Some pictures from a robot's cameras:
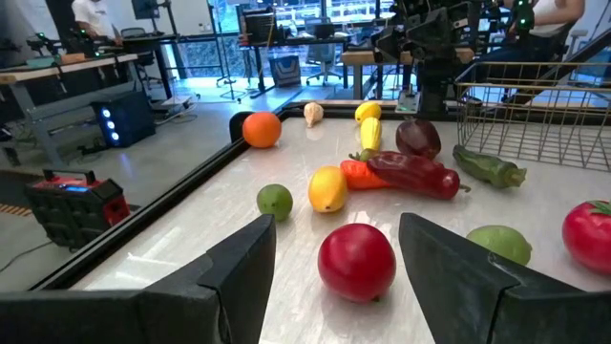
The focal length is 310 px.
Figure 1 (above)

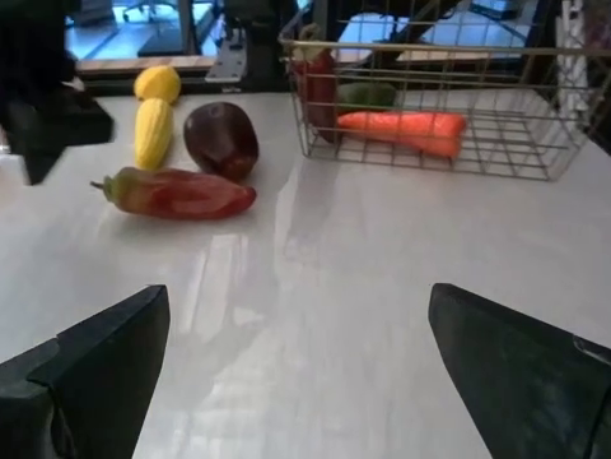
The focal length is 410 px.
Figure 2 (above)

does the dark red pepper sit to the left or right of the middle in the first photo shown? right
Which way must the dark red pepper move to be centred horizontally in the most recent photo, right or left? right
